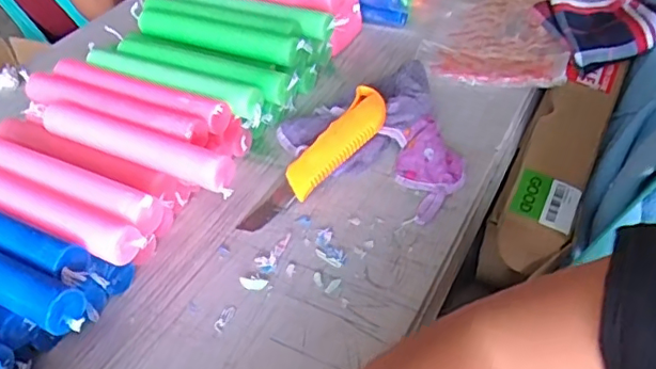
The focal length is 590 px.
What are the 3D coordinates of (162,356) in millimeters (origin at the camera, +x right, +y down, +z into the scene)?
(-114, 119, 409)

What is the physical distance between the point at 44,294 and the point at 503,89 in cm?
46.3

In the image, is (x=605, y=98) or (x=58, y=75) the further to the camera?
(x=605, y=98)

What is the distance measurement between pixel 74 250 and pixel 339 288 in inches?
7.35

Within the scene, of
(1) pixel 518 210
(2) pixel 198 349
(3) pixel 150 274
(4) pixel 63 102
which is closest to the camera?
(2) pixel 198 349

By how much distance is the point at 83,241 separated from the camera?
403 millimetres

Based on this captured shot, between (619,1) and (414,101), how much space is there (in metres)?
0.311

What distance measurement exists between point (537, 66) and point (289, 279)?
350 millimetres

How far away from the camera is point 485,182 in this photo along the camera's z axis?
526 mm

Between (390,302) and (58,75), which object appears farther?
(58,75)

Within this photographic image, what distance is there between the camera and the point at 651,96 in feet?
1.920

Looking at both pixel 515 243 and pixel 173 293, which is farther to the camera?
pixel 515 243

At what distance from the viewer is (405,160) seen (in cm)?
52.4

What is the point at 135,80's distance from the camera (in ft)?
1.774

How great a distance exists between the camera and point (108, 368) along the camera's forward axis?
15.92 inches

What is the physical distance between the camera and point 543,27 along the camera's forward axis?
658 millimetres

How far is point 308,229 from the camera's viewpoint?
48.7cm

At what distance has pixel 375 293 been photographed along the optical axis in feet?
1.438

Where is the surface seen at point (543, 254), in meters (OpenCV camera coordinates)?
(0.211, 0.069, 0.584)

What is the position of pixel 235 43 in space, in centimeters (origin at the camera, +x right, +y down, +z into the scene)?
(-9.2, -14.1, 59.4)

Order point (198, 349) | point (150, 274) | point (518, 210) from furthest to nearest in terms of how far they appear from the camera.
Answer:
point (518, 210) > point (150, 274) > point (198, 349)

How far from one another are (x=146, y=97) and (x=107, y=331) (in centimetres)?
20.2

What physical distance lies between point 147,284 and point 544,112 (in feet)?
1.394
